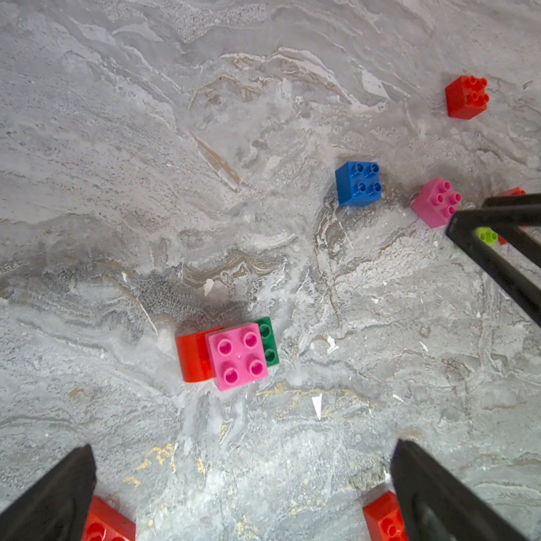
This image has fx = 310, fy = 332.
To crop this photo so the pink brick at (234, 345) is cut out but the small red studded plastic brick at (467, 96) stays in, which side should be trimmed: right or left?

left

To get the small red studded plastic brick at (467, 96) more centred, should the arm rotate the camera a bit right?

yes

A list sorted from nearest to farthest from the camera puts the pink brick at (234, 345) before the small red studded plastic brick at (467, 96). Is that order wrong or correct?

correct

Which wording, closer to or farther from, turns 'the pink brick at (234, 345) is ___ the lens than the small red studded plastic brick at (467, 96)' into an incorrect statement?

farther from

